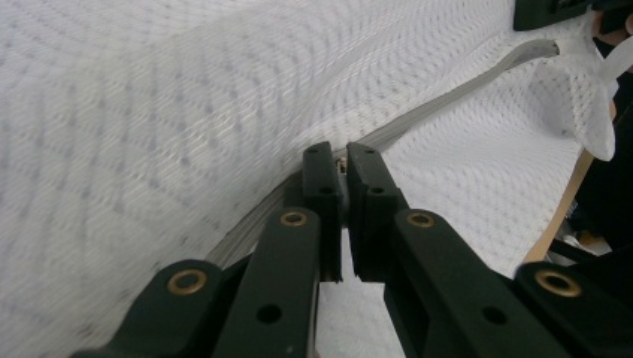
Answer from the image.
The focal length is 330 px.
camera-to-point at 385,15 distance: 16.9 cm
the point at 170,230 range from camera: 8.9 cm
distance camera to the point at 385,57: 16.4 cm
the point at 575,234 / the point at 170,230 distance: 192.3 cm
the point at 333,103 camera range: 14.1 cm
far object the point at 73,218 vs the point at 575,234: The point at 575,234
